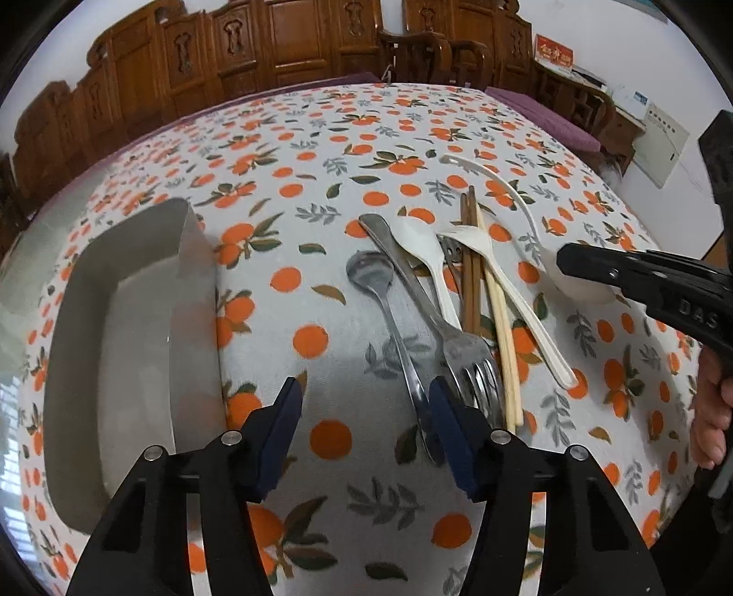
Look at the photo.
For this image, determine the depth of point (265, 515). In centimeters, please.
around 10.9cm
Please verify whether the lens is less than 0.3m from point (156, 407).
yes
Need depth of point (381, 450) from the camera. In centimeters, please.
around 12.9cm
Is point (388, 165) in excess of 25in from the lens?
no
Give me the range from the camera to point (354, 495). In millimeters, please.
around 117mm
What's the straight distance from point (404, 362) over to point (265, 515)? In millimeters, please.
around 114mm
